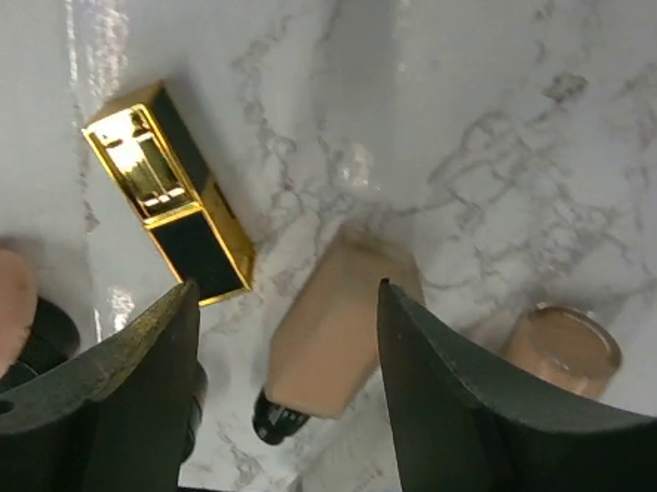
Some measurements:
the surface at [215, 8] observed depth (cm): 17.0
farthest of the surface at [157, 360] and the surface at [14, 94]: surface at [14, 94]
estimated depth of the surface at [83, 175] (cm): 20.0
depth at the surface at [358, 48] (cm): 17.8
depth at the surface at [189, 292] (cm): 14.1
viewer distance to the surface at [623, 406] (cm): 27.1
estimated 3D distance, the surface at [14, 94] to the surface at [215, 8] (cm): 7.4
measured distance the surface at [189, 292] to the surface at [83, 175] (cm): 8.8
